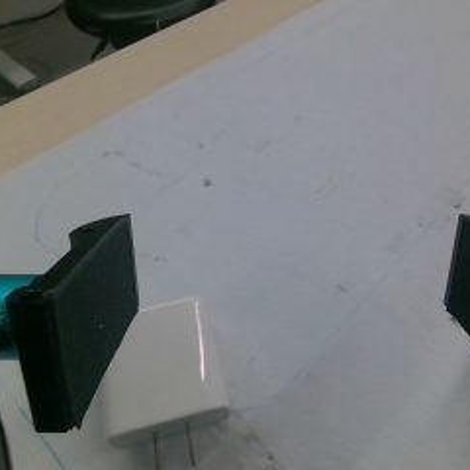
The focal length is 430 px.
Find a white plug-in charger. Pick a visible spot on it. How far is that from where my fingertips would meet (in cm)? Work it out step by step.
Where the fingertips would meet: pixel (290, 263), depth ~ 11.4 cm
White plug-in charger: pixel (163, 388), depth ~ 15.9 cm
Forward = object depth - fingertip depth = 15.9 - 11.4 = 4.5 cm
Right of the fingertips ~ -4.4 cm
Down from the fingertips ~ 5.0 cm
Straight-line distance = sqrt(forward**2 + right**2 + down**2) = sqrt(4.5**2 + (-4.4)**2 + 5.0**2) = 8.0 cm
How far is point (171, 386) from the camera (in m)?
0.160
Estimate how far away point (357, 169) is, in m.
0.267
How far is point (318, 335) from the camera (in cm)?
20.2
